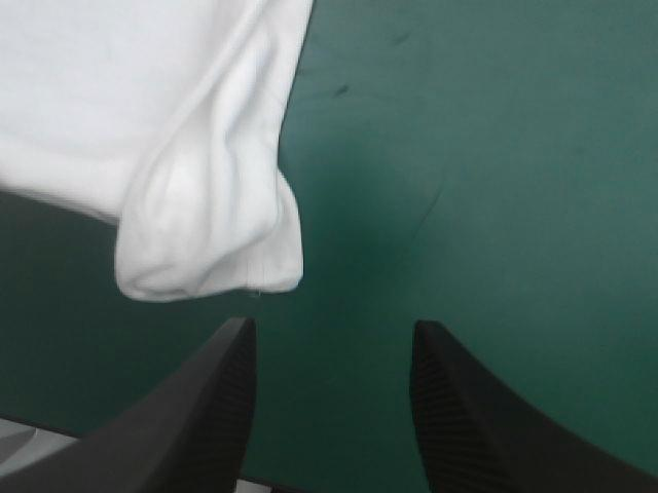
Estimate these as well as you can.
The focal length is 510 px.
Operator: Say which is nearer to the lens: the spot at pixel [575, 381] or the spot at pixel [94, 475].
Robot: the spot at pixel [94, 475]
Operator: Say which is nearer to the lens: the spot at pixel [151, 187] or the spot at pixel [112, 73].
Robot: the spot at pixel [151, 187]
Operator: Say which is nearer to the lens: the spot at pixel [283, 128] or the spot at pixel [168, 425].
Robot: the spot at pixel [168, 425]
Operator: What's the distance to the spot at pixel [575, 440] from the camera position?
Robot: 7.3 centimetres
